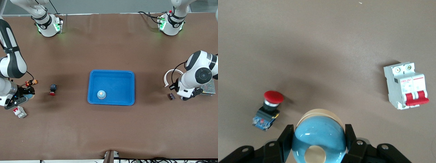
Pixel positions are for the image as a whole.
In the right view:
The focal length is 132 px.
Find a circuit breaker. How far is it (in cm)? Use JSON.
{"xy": [406, 85], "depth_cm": 19.8}
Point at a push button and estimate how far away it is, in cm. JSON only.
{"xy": [268, 108], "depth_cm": 25.8}
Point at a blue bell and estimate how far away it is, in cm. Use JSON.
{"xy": [319, 138], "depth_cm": 12.5}
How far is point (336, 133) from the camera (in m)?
0.131
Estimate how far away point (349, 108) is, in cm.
27.6
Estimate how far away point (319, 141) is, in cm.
12.4
